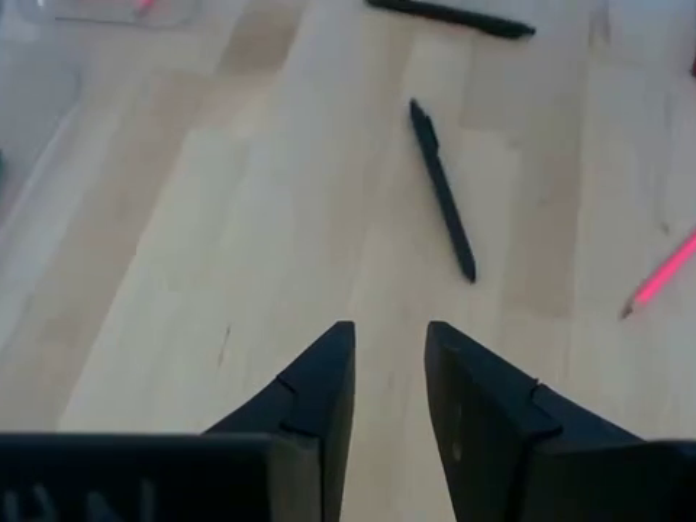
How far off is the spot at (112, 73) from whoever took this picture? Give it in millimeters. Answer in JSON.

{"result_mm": 351}

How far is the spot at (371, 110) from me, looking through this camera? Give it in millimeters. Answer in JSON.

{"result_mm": 353}

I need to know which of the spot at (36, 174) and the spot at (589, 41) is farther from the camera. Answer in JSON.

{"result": "spot at (589, 41)"}

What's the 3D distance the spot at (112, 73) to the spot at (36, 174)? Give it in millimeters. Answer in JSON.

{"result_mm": 95}

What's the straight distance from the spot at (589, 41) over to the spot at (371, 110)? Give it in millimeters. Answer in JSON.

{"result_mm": 203}

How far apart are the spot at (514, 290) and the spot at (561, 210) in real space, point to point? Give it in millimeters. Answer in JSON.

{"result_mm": 73}

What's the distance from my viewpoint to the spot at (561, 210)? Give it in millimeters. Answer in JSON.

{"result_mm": 331}

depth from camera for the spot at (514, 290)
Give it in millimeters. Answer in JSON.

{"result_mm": 307}

